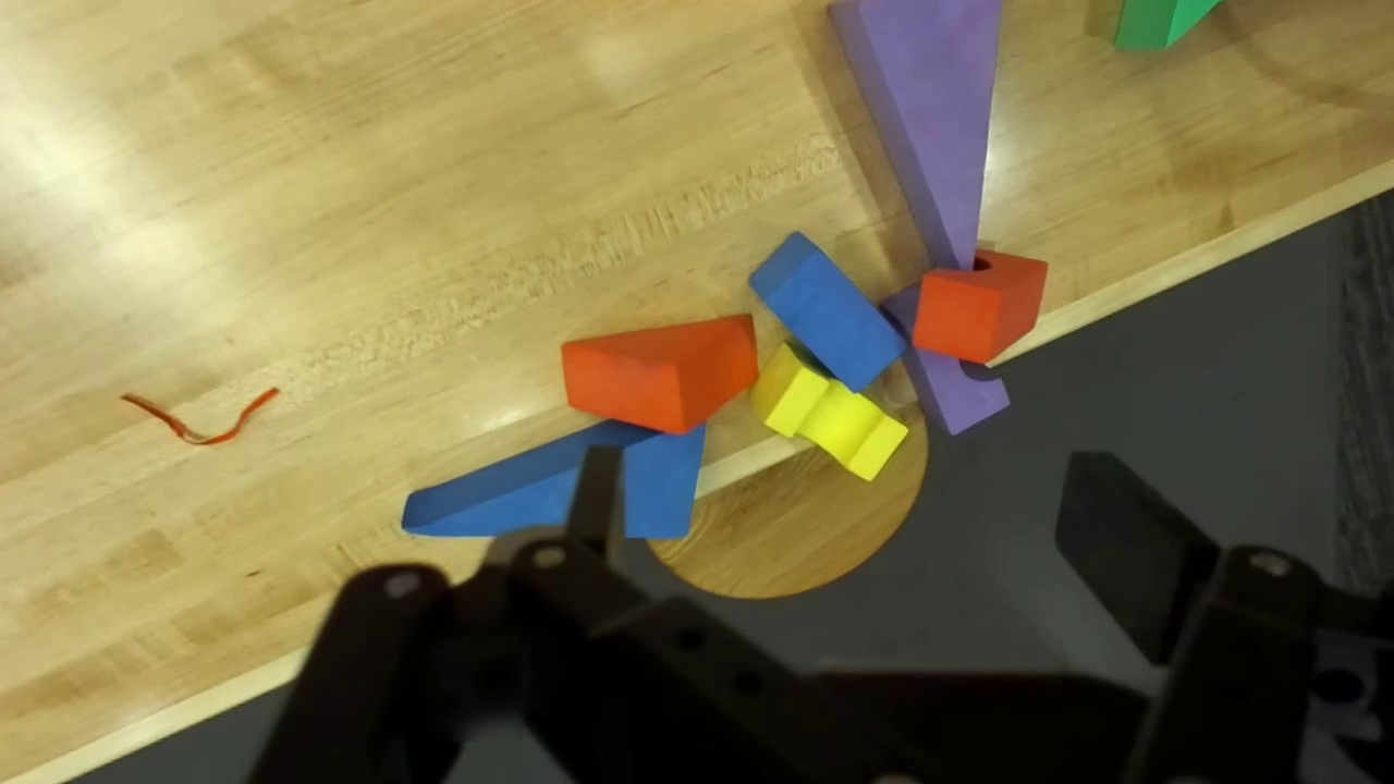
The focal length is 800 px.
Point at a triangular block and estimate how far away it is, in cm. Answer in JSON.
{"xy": [659, 374], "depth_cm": 38.4}
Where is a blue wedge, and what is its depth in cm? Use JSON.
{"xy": [543, 490], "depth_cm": 40.8}
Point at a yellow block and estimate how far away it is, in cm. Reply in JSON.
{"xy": [833, 414], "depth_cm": 42.3}
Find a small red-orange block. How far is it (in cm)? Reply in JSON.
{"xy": [981, 304], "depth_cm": 36.5}
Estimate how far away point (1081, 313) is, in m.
0.470
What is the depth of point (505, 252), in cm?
39.0
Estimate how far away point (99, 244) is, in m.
0.354
